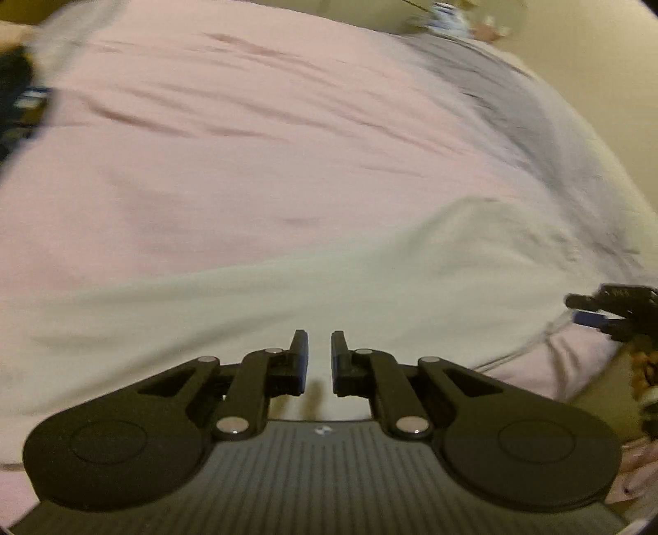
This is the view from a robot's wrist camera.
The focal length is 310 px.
From where the camera is, is the pink sheet at pixel (247, 136) the more distant one compared to the pale green garment at pixel (247, 305)? (Y/N)
Y
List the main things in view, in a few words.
Pink, pale green and grey fabric, black grippers, pale wall
Depth estimate for the spot at (133, 225), please. Use cm.
Approximately 23.6 cm
Quick one: depth of the spot at (297, 250)? Use cm.
Approximately 27.7 cm
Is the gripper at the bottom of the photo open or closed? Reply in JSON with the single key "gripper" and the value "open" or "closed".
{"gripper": "open"}
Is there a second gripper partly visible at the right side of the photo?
Yes, part of another dark gripper can be seen at the right edge.
